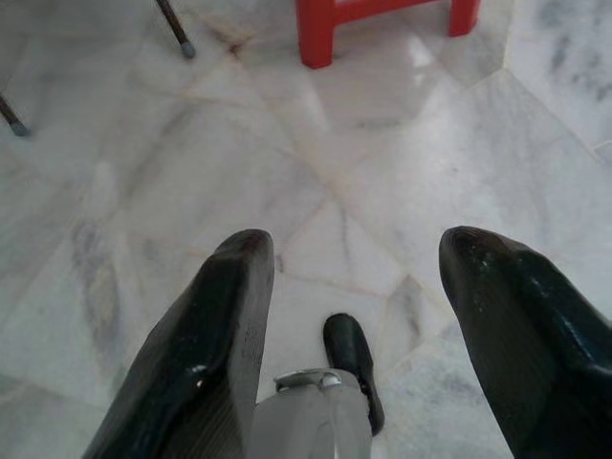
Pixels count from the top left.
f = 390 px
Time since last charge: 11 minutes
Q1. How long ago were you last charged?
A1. 11 minutes ago.

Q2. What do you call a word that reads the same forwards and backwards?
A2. A palindrome.

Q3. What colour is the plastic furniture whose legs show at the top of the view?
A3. It is red.

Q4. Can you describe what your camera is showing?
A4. Two dark gripper fingers are held over a pale, marble-like floor, with a dark elongated object and a translucent item near the bottom and some furniture legs at the top.

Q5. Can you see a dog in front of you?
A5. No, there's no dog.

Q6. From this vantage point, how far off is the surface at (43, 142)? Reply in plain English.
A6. It's about 85.2 centimetres away.

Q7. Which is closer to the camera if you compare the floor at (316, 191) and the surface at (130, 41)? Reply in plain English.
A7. It's the floor at (316, 191).

